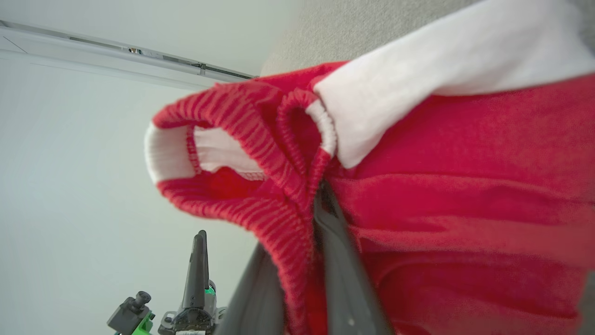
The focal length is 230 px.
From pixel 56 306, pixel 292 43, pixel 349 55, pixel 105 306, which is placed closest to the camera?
pixel 349 55

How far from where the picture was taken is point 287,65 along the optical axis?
38.0 centimetres

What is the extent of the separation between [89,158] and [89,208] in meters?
0.17

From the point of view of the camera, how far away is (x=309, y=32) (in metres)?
0.32

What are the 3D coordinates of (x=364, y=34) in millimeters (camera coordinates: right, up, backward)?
(61, 120, -204)

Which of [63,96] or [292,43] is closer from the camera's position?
[292,43]

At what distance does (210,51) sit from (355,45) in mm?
1014

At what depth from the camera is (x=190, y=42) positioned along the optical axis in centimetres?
97.3

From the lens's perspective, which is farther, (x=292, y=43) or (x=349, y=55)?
(x=292, y=43)

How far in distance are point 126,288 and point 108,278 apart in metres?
0.07

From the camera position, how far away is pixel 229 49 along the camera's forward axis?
1001 millimetres

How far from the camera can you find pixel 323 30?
28.1cm

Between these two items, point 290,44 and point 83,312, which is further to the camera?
point 83,312

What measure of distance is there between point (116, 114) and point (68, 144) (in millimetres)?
182

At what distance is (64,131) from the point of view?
0.75 m

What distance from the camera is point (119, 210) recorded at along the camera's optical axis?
79.2 centimetres

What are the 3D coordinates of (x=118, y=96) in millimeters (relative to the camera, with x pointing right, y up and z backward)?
(-658, 260, -827)

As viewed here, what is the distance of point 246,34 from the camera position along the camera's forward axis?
89.1 cm

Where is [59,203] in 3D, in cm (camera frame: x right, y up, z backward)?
(-77.9, -11.9, -72.1)

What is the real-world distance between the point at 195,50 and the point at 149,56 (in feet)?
0.83

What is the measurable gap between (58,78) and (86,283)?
688mm

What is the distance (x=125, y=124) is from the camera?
0.83 m

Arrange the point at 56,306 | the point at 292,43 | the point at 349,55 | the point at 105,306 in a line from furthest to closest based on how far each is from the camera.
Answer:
the point at 105,306 → the point at 56,306 → the point at 292,43 → the point at 349,55
